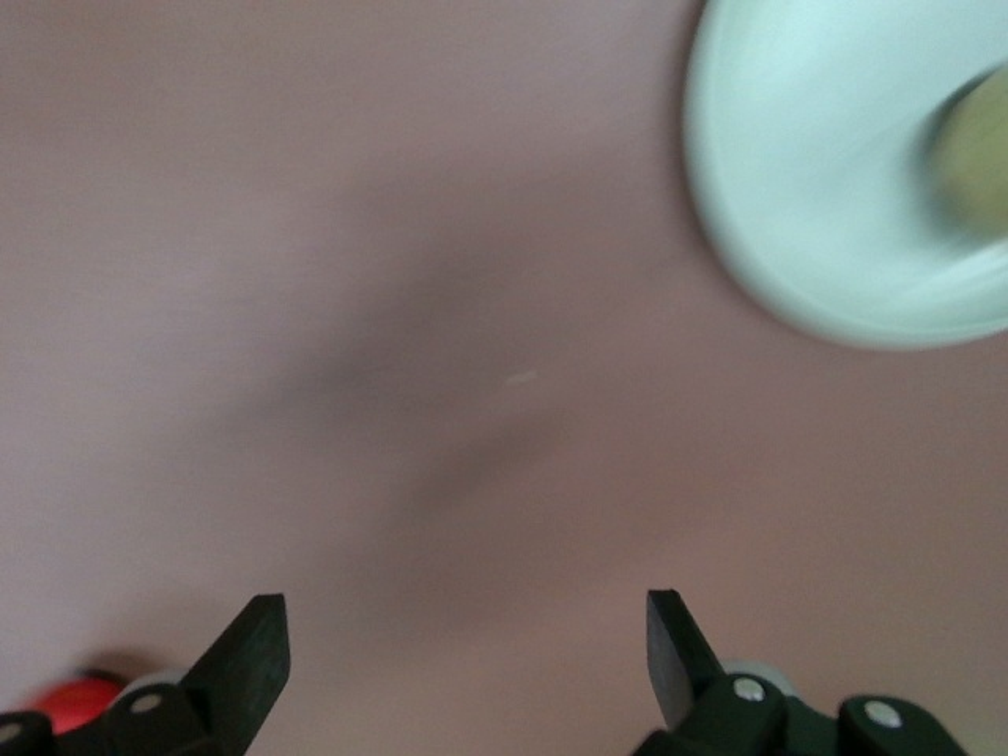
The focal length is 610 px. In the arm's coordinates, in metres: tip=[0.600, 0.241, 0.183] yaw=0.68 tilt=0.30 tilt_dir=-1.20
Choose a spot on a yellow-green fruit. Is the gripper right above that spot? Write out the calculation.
Yellow-green fruit: pixel (970, 145)
Where the gripper would land: (515, 356)
Offset right in the image ≈ 0.198 m
Offset up in the image ≈ 0.108 m
Image right, in the arm's axes = (cos(yaw), sin(yaw)) = (cos(0.68), sin(0.68)) = (0.778, 0.629)
Image up, in the arm's axes = (-sin(yaw), cos(yaw)) = (-0.629, 0.778)
Move = offset right * image right + offset up * image up = 0.198 * (0.778, 0.629) + 0.108 * (-0.629, 0.778) = (0.086, 0.209) m
Goal = tip + move = (0.600, 0.241) + (0.086, 0.209) = (0.686, 0.450) m
Length of the move = sqrt(0.086^2 + 0.209^2) = 0.226 m
Lined up (within 0.02 m)? 0.226 >= 0.02, so no
